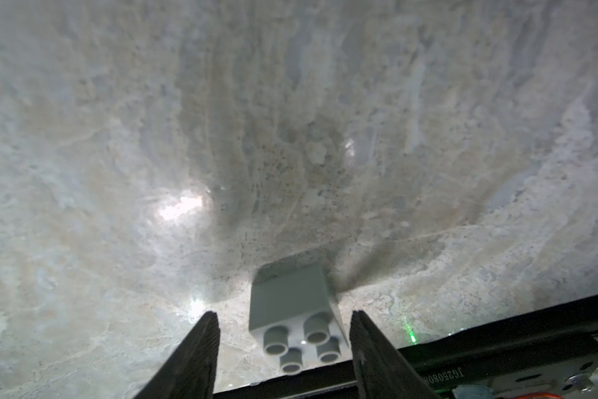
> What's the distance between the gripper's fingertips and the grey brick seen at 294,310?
1.9 cm.
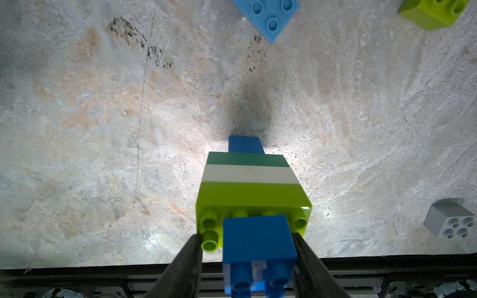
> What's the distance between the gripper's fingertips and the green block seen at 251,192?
2.7 cm.
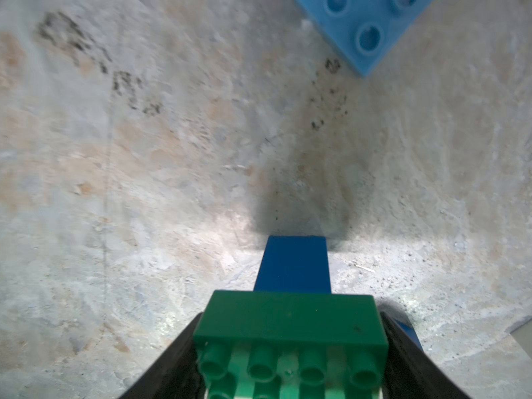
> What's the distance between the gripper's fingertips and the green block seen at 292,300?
2.5 cm.
